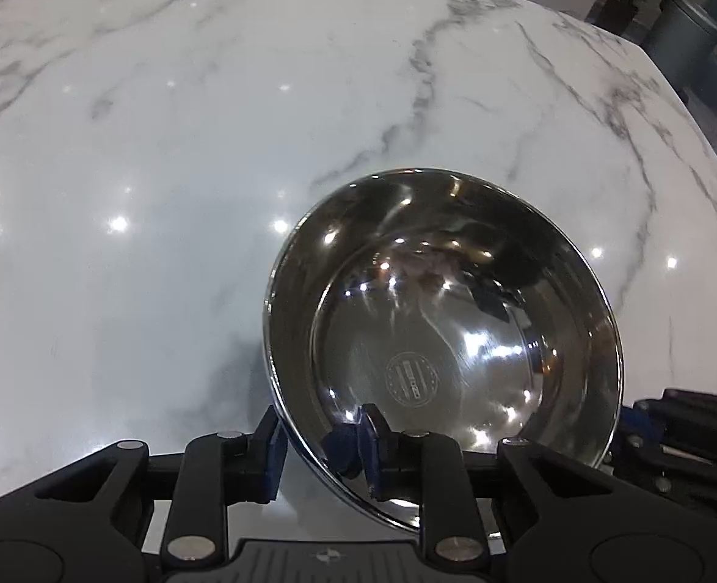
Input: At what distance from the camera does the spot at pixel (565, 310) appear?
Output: Its depth is about 7.3 in.
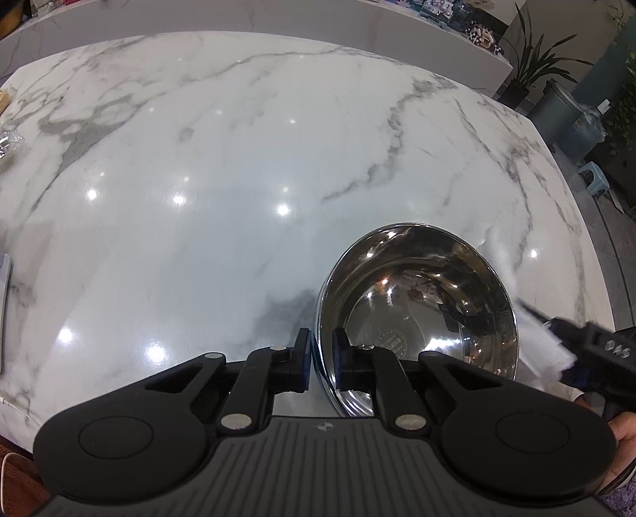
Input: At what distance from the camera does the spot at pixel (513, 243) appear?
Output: Its depth is about 11.3 in.
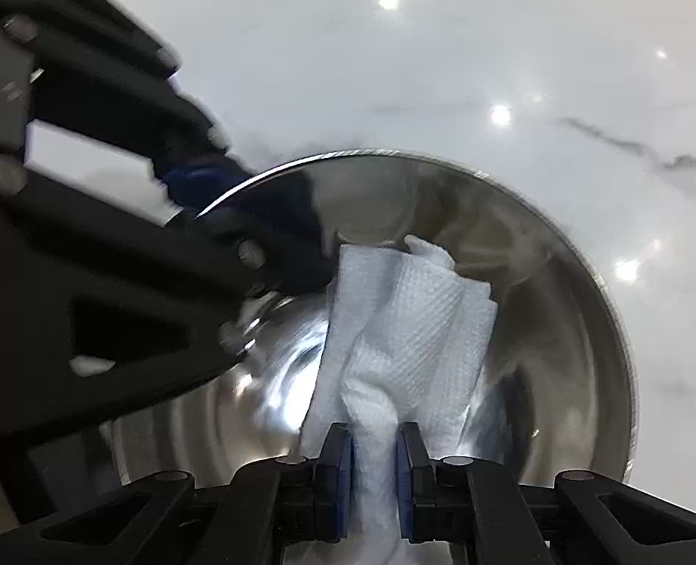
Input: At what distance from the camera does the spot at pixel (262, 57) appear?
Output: Its depth is about 14.2 in.
